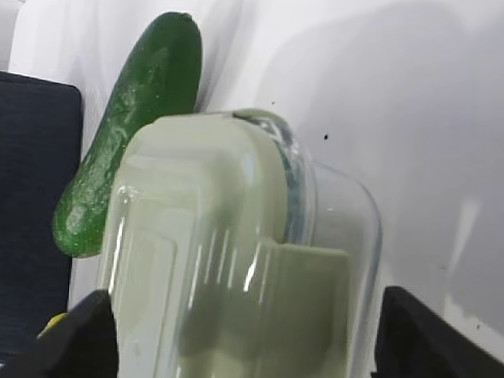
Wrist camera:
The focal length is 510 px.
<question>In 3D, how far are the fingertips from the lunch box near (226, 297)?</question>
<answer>0.3 in away.</answer>
